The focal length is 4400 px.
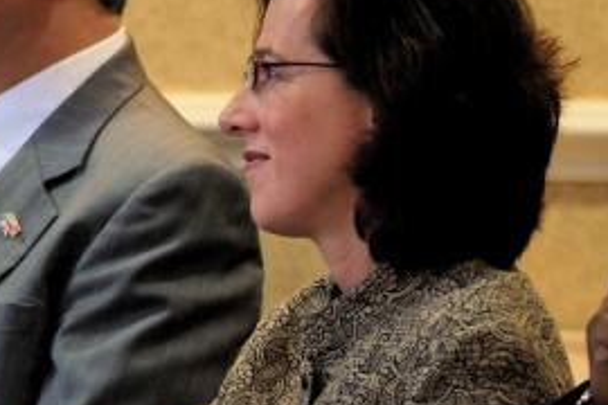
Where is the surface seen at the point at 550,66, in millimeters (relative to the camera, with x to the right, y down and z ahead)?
(241, -133, 4308)

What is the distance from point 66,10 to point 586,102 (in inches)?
72.9

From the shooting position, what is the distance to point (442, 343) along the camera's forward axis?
395 centimetres

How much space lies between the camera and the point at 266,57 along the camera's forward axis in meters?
4.40

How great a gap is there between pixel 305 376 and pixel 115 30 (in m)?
1.71

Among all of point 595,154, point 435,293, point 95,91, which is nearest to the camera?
point 435,293

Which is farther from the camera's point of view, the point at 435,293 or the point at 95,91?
the point at 95,91

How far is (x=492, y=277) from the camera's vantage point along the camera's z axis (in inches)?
163

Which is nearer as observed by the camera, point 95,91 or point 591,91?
point 95,91

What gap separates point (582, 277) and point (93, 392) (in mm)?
2581

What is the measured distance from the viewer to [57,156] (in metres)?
5.48

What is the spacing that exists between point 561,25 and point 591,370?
3.74m

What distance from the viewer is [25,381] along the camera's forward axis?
5271 mm

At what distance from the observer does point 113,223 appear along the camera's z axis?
17.2 feet

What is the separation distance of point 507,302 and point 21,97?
5.65 ft

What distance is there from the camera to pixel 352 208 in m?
4.32

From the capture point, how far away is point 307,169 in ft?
14.2

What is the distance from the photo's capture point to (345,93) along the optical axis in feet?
14.1

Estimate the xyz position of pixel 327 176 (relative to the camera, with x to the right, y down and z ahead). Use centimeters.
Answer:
(2, -3, 431)

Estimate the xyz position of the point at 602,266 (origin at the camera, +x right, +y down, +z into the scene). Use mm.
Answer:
(510, 110, 7517)

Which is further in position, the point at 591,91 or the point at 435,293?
the point at 591,91

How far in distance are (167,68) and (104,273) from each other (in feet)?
7.70

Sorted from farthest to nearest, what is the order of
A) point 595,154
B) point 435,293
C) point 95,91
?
point 595,154 → point 95,91 → point 435,293
